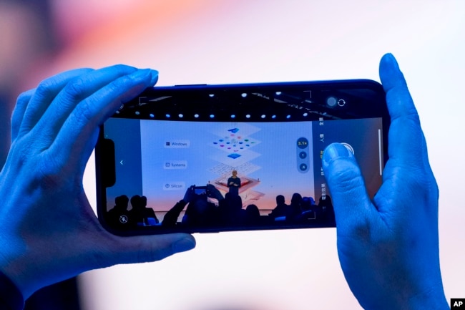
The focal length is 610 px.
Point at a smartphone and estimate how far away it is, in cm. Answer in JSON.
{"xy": [235, 155], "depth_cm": 31.3}
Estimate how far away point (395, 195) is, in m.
0.289
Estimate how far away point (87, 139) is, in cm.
29.2
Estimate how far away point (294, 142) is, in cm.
31.3
